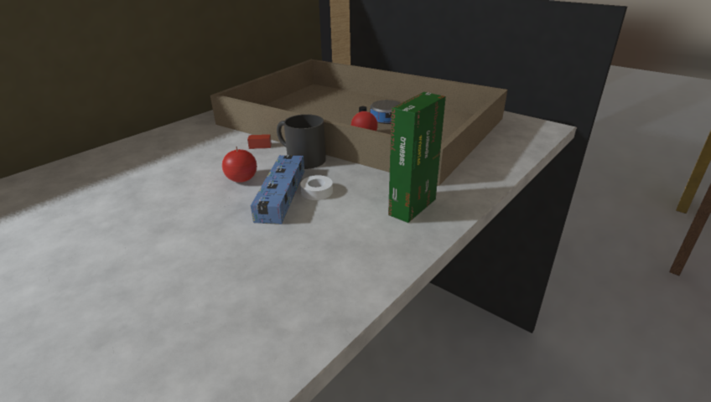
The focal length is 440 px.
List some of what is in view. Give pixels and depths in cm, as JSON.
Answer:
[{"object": "block", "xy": [259, 141], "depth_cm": 96.9}, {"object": "mug", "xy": [304, 138], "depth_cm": 85.6}, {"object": "box", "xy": [277, 190], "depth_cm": 74.9}]

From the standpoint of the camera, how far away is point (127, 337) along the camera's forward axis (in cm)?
52.7

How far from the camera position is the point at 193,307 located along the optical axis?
567mm

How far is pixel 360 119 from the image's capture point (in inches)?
38.31

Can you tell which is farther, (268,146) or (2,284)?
(268,146)

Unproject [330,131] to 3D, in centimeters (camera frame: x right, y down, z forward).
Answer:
(-5.1, -14.3, 91.0)

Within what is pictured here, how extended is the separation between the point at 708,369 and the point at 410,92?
1.32 meters

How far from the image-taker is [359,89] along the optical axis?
128.9 cm

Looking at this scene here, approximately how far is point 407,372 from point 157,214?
1.00 meters

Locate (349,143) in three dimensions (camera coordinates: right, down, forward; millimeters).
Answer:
(-13, -117, 897)

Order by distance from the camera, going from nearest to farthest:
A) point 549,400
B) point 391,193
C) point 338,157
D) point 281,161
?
point 391,193
point 281,161
point 338,157
point 549,400

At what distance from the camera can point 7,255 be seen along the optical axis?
0.66 metres

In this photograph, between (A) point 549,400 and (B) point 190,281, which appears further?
(A) point 549,400

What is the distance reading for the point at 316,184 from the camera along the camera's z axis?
82.3cm

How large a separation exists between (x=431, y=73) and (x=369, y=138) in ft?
2.07

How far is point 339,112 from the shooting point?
1156 millimetres

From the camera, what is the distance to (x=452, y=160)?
33.55 inches

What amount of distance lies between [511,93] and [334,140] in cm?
61.8
